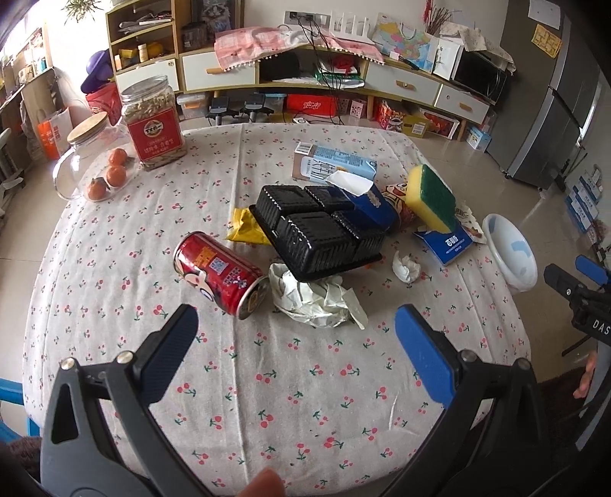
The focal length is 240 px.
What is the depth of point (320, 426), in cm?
16.3
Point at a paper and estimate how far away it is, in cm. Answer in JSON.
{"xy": [321, 304], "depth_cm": 19.9}
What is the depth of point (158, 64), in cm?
75.1
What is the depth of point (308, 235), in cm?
19.2
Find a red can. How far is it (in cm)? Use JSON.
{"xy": [225, 278], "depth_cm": 18.9}
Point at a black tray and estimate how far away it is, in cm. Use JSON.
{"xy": [300, 275], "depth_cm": 19.5}
